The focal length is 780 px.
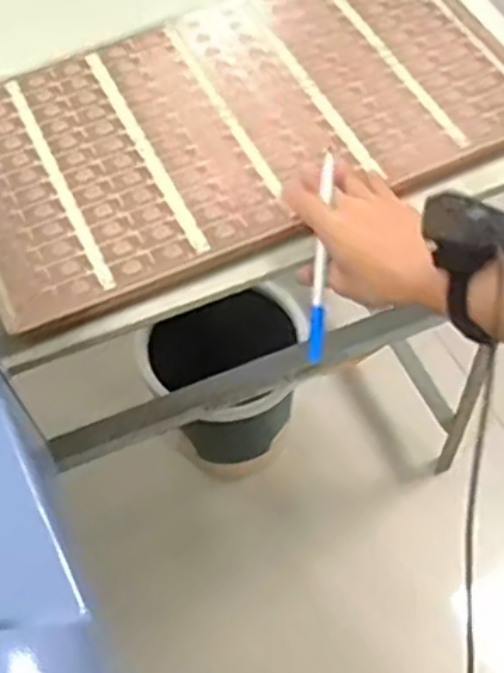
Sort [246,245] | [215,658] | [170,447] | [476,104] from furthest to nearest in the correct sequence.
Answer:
[170,447], [215,658], [476,104], [246,245]

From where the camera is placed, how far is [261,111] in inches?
29.84

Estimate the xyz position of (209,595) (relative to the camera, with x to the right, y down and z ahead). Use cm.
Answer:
(-6.4, 39.4, 115.8)

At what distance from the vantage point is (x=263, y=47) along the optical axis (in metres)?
0.802

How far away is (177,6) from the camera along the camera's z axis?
3.209 ft

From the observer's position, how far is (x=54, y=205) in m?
0.709

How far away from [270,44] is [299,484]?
750mm

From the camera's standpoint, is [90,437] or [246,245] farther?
[90,437]

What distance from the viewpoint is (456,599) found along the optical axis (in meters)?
1.255

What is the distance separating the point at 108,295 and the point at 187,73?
267 millimetres

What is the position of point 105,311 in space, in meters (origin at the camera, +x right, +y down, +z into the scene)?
(-0.121, -0.019, 0.653)

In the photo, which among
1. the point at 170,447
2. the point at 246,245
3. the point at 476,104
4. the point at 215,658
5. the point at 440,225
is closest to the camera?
the point at 440,225

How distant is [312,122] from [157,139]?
142 millimetres

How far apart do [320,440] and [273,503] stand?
0.152 m

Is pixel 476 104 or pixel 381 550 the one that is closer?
pixel 476 104

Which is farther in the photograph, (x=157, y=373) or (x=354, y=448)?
(x=354, y=448)

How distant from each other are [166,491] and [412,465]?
0.454 m

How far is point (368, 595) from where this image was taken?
1258 millimetres

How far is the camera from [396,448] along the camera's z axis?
55.13 inches

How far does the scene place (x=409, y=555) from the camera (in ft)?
4.293

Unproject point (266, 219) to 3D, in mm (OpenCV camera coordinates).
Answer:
(12, -97, 690)

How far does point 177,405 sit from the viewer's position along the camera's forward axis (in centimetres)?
83.5

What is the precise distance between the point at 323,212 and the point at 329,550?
30.79 inches
